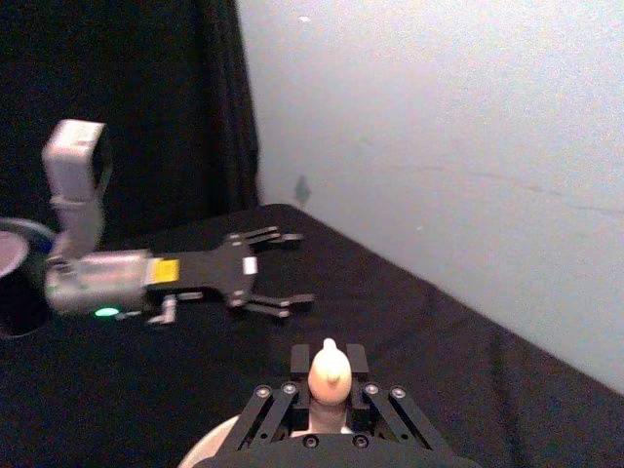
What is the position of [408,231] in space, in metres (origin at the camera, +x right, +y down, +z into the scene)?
(0.147, -0.004, 0.576)

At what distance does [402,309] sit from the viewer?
50.0 centimetres

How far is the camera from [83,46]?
745 mm

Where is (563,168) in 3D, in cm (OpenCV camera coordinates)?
(24.3, -6.3, 36.5)

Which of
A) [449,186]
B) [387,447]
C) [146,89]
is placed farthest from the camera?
[146,89]

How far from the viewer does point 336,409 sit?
141mm

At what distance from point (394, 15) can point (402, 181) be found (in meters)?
0.218

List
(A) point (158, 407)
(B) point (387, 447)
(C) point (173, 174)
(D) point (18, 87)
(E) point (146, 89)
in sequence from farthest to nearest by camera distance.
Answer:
(C) point (173, 174)
(E) point (146, 89)
(D) point (18, 87)
(A) point (158, 407)
(B) point (387, 447)

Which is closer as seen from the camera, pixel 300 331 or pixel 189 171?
pixel 300 331

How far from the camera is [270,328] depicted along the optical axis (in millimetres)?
482

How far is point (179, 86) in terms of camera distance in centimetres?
86.4

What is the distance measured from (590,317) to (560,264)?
0.189ft

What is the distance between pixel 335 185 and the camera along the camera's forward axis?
0.708 meters

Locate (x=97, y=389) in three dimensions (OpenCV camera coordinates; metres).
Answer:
(-0.221, 0.162, 0.396)

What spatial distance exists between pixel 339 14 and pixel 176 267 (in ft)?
1.501

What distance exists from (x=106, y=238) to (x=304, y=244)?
0.494 metres

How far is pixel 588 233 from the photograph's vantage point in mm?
361

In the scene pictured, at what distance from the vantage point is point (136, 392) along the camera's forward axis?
1.284 feet

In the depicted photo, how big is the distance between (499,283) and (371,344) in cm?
17.2

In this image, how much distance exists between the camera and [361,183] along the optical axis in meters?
0.642

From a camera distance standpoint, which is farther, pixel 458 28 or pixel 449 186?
pixel 449 186

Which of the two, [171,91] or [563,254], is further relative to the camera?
[171,91]
